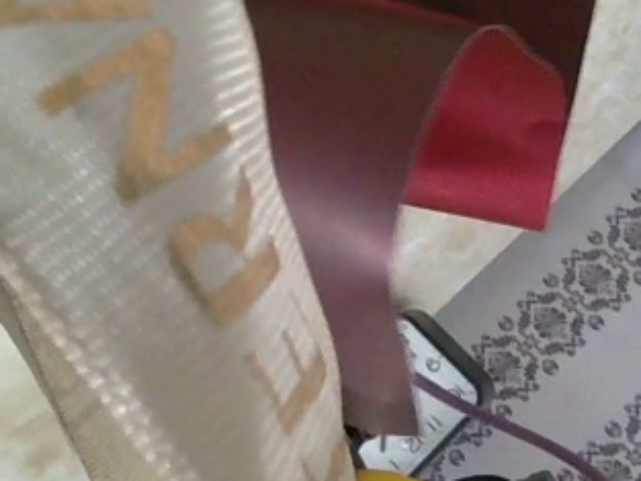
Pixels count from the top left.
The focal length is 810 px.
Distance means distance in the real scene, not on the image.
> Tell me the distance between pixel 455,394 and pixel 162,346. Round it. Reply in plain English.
Taking depth into account, pixel 455,394 and pixel 162,346 are 56 cm apart.
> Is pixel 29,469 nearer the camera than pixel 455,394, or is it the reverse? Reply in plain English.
In the comparison between pixel 29,469 and pixel 455,394, the closer to the camera is pixel 29,469.
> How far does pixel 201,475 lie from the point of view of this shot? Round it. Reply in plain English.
In this image, the depth of pixel 201,475 is roughly 5 cm.
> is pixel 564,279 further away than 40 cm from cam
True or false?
True
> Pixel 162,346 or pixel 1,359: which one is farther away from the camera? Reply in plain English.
Of pixel 162,346 and pixel 1,359, the one sitting further away is pixel 1,359.
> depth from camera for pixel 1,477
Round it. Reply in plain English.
Pixel 1,477 lies at roughly 40 cm from the camera.
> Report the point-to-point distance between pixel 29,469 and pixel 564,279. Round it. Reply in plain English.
The real-world distance between pixel 29,469 and pixel 564,279 is approximately 52 cm.
